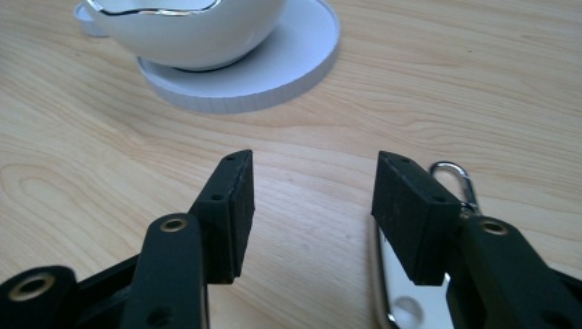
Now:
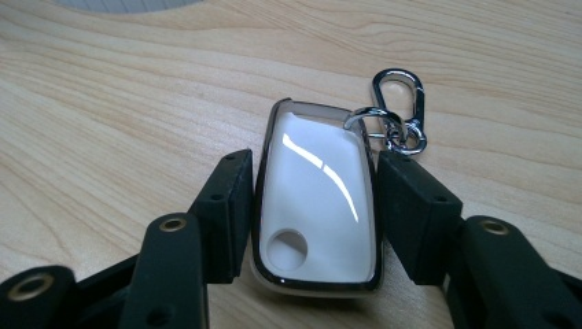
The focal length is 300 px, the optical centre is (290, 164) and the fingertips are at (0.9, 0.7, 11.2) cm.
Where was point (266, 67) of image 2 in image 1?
[339, 158]
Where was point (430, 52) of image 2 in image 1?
[466, 145]
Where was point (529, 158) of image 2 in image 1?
[558, 235]
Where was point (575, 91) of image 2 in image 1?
out of view
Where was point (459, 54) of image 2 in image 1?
[489, 146]
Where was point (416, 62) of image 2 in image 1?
[455, 153]
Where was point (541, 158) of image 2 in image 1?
[568, 235]
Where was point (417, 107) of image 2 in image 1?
[470, 192]
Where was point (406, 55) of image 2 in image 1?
[447, 148]
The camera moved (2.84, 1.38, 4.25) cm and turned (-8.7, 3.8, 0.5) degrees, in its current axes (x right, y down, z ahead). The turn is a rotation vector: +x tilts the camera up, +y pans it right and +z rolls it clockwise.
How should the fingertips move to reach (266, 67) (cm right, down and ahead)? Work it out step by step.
In image 1: (339, 158)
Lens distortion: small
Without the rotation = (339, 158) rotated by (8.7, -3.8, -0.5) degrees = (319, 112)
Parallax in x = 319 - 266 = 53 px
Pixels from centre = 319 - 290 = 29 px
Depth = (focal length × move right - pixels from centre × move ahead) / parallax = (300 × 2.84 - 29 × 4.25) / 53 = (852 - 123.25) / 53 = 728.75 / 53 = 13.8 cm
Right of the camera = (x - centre x) × depth / focal length = (266 - 290) × 13.8 / 300 = -1.1 cm
Down from the camera = (y - centre y) × depth / focal length = (67 - 164) × 13.8 / 300 = -4.5 cm
From the fingertips = (right, down, depth) - fingertips = (-1.1, -4.5, 13.8) - (0.9, 0.7, 11.2) = (-2.0, -5.2, 2.6) cm
Would the fingertips close on that exact spot? no
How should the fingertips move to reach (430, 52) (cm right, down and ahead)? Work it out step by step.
In image 1: (466, 145)
Lens distortion: small
Without the rotation = (466, 145) rotated by (8.7, -3.8, -0.5) degrees = (443, 99)
Parallax in y = 99 - 52 = 47 px
Pixels from centre = 99 - 164 = -65 px
Depth = (focal length × move down - pixels from centre × move ahead) / parallax = (300 × 1.38 - (-65) × 4.25) / 47 = (414 - (-276.25)) / 47 = 690.25 / 47 = 14.7 cm
Right of the camera = (x - centre x) × depth / focal length = (430 - 290) × 14.7 / 300 = 6.9 cm
Down from the camera = (y - centre y) × depth / focal length = (52 - 164) × 14.7 / 300 = -5.5 cm
From the fingertips = (right, down, depth) - fingertips = (6.9, -5.5, 14.7) - (0.9, 0.7, 11.2) = (6.0, -6.2, 3.5) cm
Would the fingertips close on that exact spot? no
